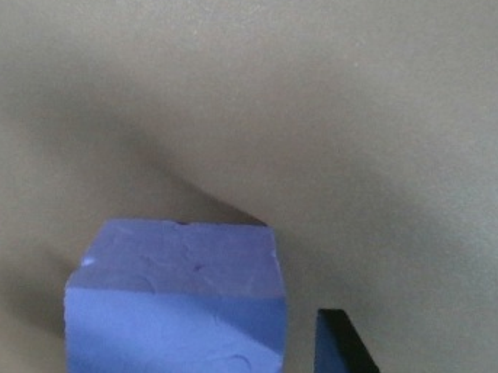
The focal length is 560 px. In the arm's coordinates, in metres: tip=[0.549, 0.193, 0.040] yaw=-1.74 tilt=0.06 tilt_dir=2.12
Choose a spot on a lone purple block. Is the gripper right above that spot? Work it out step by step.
Lone purple block: at (177, 351)
Spot straight below the gripper: (150, 336)
Error right in the image ≈ 0.008 m
Error up in the image ≈ 0.000 m
Image right, in the arm's axes = (cos(yaw), sin(yaw)) = (cos(-1.74), sin(-1.74)) = (-0.168, -0.986)
Image up, in the arm's axes = (-sin(yaw), cos(yaw)) = (0.986, -0.168)
Move = error right · image right + error up · image up = 0.008 · (-0.168, -0.986) + 0.000 · (0.986, -0.168) = (-0.001, -0.008) m
Target = tip + move = (0.549, 0.193) + (-0.001, -0.008) = (0.548, 0.185) m
Distance to move = √((-0.001)² + (-0.008)²) = 0.008 m
Lined up (within 0.02 m)? 0.008 < 0.02, so yes
